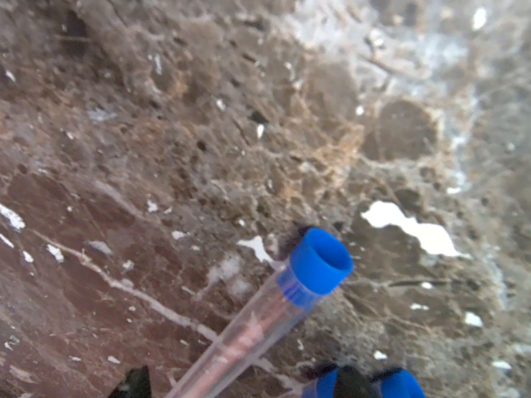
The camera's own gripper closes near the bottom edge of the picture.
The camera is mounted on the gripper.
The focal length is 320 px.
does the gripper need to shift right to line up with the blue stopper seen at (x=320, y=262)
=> Yes
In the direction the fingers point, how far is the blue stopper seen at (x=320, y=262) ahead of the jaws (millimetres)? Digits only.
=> 10
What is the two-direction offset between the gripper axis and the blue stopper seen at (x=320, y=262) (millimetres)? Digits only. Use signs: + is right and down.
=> [23, -33]
